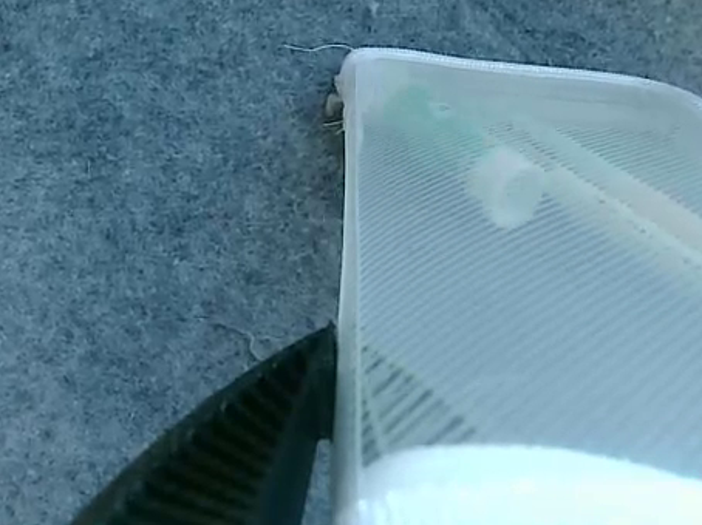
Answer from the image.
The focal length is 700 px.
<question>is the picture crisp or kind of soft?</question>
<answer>kind of soft and a bit blurry</answer>
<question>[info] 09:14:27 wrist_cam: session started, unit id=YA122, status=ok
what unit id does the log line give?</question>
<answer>YA122</answer>
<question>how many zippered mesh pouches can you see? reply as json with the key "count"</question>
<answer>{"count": 1}</answer>
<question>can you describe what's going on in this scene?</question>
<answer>a whitish see-through mesh pouch with a zipper along its edge is lying on a blue-grey, felt-like surface, with some pale and greenish items showing faintly through it. a black ribbed gripper finger reaches in from the bottom left, right up to the pouch's left edge.</answer>
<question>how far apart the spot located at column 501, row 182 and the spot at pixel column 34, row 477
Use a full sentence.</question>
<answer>The spot located at column 501, row 182 and the spot at pixel column 34, row 477 are 20 centimeters apart.</answer>
